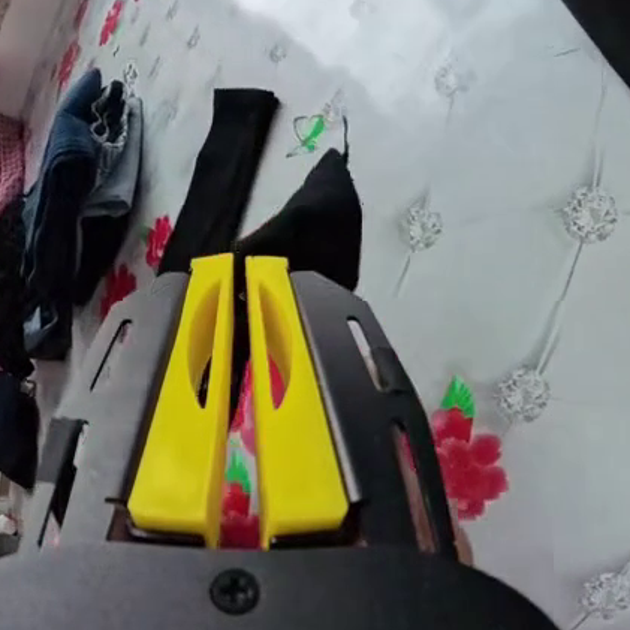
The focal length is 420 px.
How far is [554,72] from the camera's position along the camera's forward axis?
10.76 inches

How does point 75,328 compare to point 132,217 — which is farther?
point 75,328

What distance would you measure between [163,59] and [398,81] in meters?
0.551

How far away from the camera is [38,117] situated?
136.0 centimetres

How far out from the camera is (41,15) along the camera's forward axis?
1244mm

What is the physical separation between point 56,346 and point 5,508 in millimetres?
1044

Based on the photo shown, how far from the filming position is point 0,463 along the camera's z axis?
3.449 ft

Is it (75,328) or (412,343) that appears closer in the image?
(412,343)

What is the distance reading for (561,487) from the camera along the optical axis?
0.268 meters

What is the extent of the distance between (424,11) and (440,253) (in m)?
0.239

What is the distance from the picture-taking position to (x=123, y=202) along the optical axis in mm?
634

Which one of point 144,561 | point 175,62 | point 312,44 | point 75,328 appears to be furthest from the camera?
point 75,328

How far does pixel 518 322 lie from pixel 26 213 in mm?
920

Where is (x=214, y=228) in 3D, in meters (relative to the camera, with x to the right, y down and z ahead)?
(-0.125, -0.109, 0.511)

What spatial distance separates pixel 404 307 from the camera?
35.8 centimetres

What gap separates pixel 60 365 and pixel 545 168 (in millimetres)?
1052

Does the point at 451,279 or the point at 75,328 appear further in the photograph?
the point at 75,328

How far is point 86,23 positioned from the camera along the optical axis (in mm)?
1078

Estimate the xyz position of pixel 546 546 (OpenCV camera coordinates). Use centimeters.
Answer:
(17.6, 16.8, 26.7)

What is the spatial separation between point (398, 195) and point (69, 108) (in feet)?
1.817

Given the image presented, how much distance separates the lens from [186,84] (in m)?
0.613

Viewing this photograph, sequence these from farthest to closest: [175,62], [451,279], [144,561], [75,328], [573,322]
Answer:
[75,328] → [175,62] → [451,279] → [573,322] → [144,561]

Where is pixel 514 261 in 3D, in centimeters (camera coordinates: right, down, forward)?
(14.9, -3.6, 30.1)
